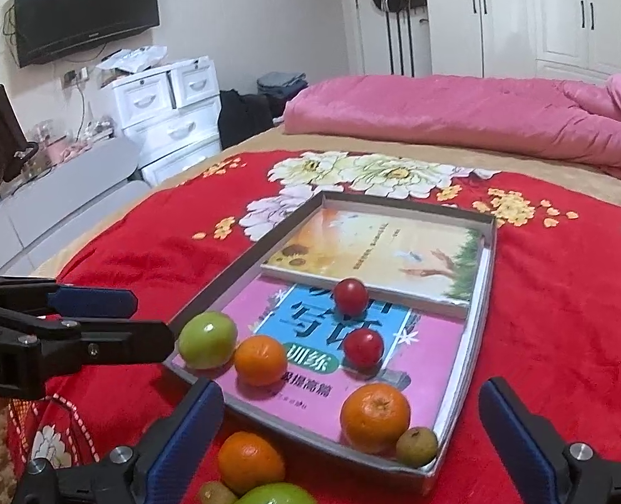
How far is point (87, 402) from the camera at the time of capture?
23.8 cm

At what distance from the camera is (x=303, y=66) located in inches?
103.49

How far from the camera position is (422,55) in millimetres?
2768

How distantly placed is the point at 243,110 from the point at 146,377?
5.451 feet

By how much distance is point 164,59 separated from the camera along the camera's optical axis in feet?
4.297

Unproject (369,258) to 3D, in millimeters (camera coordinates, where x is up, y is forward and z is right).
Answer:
(-6, 336, 59)

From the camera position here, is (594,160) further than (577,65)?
No

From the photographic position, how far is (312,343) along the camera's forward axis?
261 millimetres

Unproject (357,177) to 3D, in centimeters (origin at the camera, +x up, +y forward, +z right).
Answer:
(11.8, 52.5, 7.1)

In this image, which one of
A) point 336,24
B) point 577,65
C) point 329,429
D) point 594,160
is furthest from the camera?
point 336,24

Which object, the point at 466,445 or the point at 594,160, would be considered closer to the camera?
the point at 466,445

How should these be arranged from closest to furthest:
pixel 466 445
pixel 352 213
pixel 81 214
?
pixel 466 445
pixel 352 213
pixel 81 214

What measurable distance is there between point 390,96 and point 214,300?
27.68 inches

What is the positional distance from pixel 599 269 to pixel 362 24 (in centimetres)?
352.0

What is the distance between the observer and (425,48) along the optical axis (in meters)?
2.712

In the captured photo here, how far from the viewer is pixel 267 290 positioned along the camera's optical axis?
1.075 feet

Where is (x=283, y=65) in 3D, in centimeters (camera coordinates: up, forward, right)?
(148.9, 243.0, -25.0)

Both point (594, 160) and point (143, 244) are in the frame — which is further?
point (594, 160)

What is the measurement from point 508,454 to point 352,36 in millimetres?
3739

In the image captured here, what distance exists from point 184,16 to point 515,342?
2.218m

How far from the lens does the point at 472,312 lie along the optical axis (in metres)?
0.254

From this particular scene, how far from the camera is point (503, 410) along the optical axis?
0.267ft

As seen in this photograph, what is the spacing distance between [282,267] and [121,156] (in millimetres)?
1201
